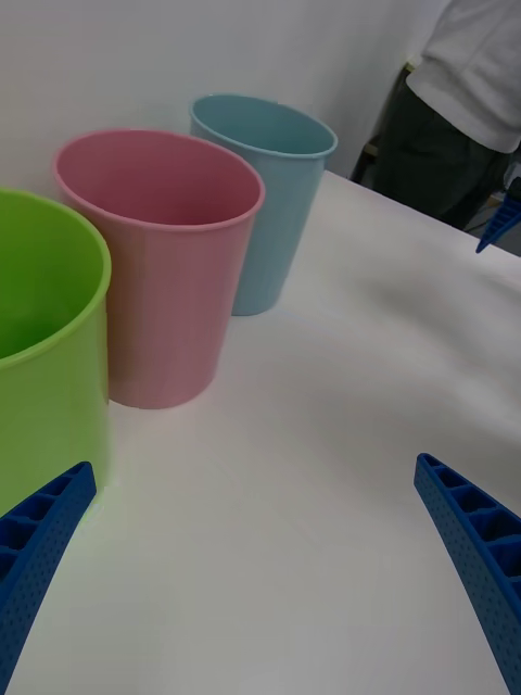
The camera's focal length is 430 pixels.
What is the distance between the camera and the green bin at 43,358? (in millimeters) approximately 203 mm
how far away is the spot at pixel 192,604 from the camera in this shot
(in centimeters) approximately 33.0 cm
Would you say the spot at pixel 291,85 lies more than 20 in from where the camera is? yep
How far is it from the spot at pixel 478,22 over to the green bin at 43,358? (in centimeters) approximately 111.0 cm
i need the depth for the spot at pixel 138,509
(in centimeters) approximately 37.4 cm
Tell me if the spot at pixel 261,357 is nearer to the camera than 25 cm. nope
